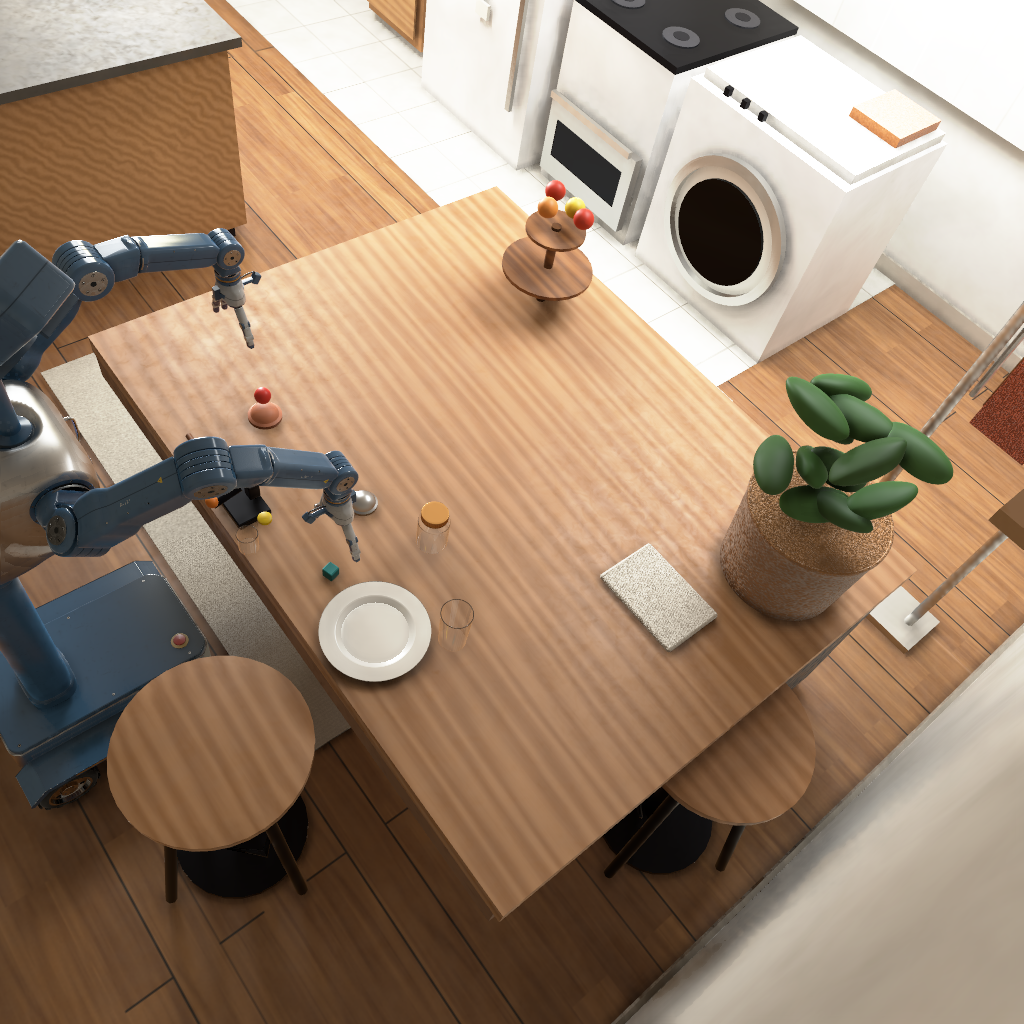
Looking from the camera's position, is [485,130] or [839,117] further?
[485,130]

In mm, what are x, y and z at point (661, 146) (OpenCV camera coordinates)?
(642, -1569, 3883)

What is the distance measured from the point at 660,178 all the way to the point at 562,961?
306.0 centimetres

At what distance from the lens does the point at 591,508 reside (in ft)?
7.931

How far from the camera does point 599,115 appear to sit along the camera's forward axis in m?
4.004

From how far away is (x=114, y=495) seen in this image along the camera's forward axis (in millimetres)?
1673

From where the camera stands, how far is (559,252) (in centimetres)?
279.4

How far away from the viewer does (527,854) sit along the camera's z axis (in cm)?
188.3

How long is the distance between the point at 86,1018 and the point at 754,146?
11.545 feet

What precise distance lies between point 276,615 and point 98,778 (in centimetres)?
81.1

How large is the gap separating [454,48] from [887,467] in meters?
3.525

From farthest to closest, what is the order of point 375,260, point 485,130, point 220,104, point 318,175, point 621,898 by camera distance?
point 485,130 > point 318,175 > point 220,104 > point 375,260 > point 621,898

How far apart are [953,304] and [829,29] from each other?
4.512ft

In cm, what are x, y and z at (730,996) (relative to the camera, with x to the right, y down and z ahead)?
(36.9, 81.7, 152.5)

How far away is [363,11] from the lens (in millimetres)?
5123

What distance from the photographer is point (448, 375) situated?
2.615 m

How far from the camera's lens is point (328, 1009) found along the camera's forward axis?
2.333 meters

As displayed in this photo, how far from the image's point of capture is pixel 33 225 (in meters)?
3.260

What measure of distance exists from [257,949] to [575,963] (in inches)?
33.66

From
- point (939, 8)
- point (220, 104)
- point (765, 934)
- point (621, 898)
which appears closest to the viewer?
point (765, 934)

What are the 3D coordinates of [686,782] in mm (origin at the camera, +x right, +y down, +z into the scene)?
(406, 629, 2103)

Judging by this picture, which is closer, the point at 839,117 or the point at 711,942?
the point at 711,942

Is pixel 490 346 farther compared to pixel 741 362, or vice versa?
pixel 741 362
